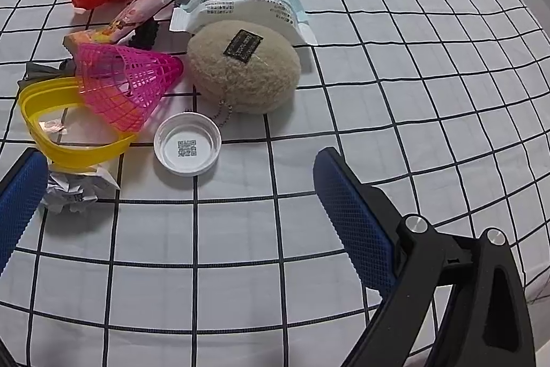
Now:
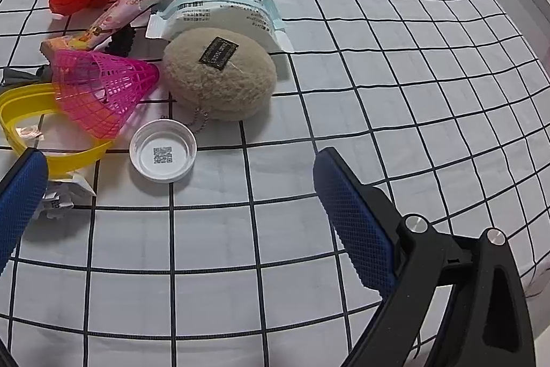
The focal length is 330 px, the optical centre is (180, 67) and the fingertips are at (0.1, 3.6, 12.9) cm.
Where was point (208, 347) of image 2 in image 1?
[227, 342]
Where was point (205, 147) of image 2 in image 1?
[229, 140]
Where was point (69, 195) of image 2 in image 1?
[92, 189]
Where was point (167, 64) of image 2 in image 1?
[191, 57]
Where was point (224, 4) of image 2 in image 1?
out of view
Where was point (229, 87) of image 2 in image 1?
[253, 79]
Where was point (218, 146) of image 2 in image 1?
[242, 140]
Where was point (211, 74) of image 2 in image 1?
[235, 66]
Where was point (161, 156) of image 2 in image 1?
[185, 150]
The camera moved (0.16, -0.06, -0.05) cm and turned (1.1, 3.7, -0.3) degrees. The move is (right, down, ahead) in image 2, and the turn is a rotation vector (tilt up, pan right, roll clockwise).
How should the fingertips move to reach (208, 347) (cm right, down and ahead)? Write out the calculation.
Same point in image 1: (227, 342)
Lens distortion: too large to triangulate
Depth by eye: about 12.4 cm
Right of the camera: about 1.5 cm
Down from the camera: about 14.5 cm
From the fingertips = (right, down, depth) - fingertips = (1.5, 14.5, 12.4) - (0.1, 3.6, 12.9) = (1.4, 10.9, -0.5) cm
Between the fingers? no
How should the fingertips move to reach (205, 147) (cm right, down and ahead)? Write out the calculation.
Same point in image 1: (229, 140)
Lens distortion: small
Corrected for the turn = (229, 140) rotated by (-1.1, -3.7, 0.3) degrees = (207, 146)
Parallax in x = 207 - 205 = 2 px, too small to triangulate
Depth by eye: about 20.8 cm
Right of the camera = (x - centre x) * depth / focal length = (205 - 180) * 20.8 / 330 = 1.6 cm
Down from the camera = (y - centre y) * depth / focal length = (147 - 67) * 20.8 / 330 = 5.0 cm
From the fingertips = (right, down, depth) - fingertips = (1.6, 5.0, 20.8) - (0.1, 3.6, 12.9) = (1.5, 1.4, 7.9) cm
Between the fingers? no
